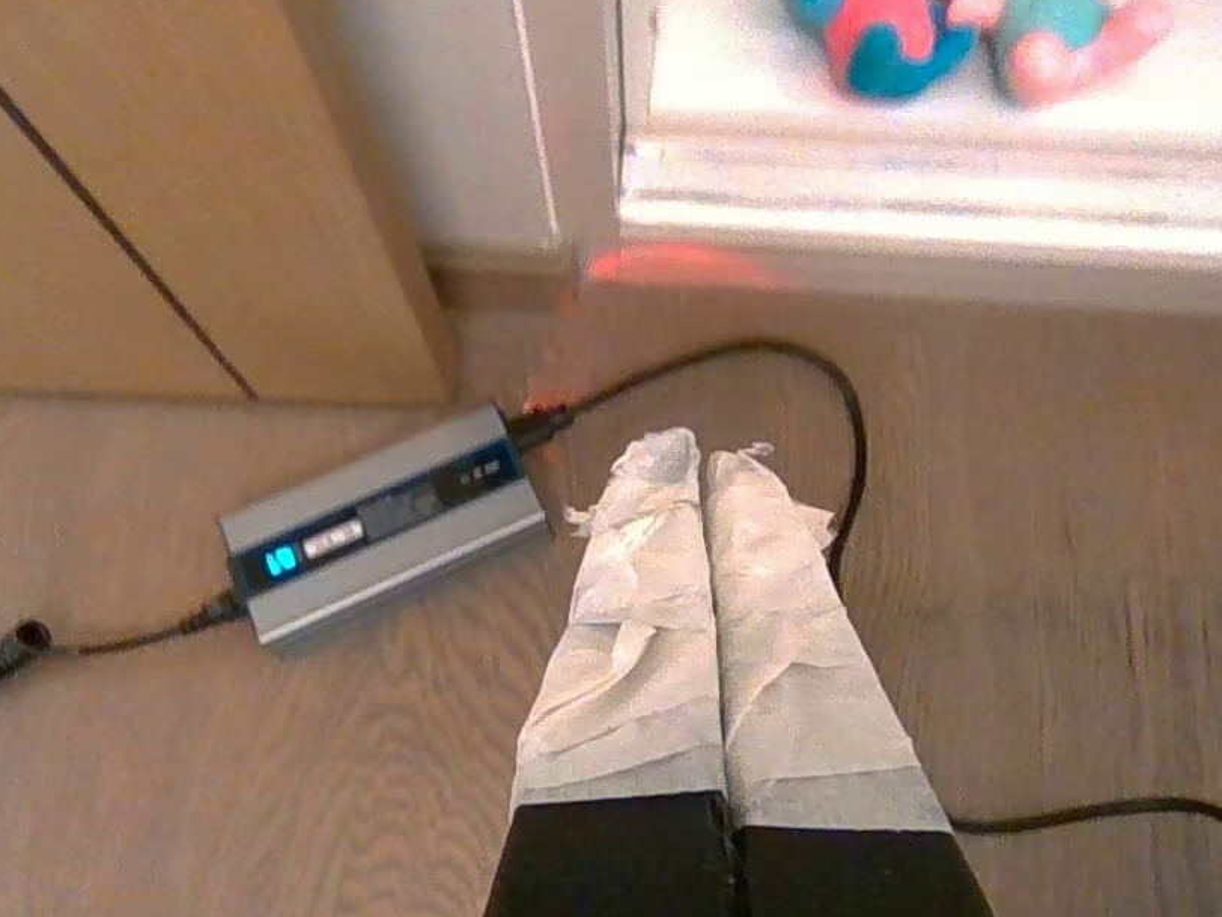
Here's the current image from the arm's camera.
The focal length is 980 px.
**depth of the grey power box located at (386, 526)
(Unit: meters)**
0.703 m

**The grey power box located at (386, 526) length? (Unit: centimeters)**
22.2 cm

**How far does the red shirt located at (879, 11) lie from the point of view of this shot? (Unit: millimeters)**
705 mm

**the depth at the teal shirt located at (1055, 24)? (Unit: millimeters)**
704 mm

